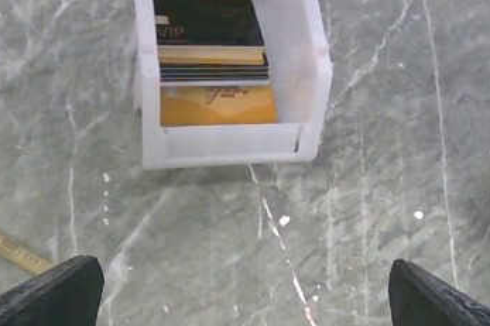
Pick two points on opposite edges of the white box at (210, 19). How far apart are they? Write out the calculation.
Actual size ≈ 12.0 cm
Opposite edges: (136, 23), (319, 15)
Size in pixels = sqrt((319 - 136)^2 + (23 - 15)^2) = 183 px
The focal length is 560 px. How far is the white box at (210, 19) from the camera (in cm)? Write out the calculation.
Distance = focal length * actual size / size in pixels = 560 * 12.0 / 183 = 36.7 cm
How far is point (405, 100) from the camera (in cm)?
46.3
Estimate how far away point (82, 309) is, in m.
0.138
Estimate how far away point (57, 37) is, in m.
0.394
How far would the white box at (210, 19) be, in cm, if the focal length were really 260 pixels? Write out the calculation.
Distance = focal length * actual size / size in pixels = 260 * 12.0 / 183 = 17.0 cm
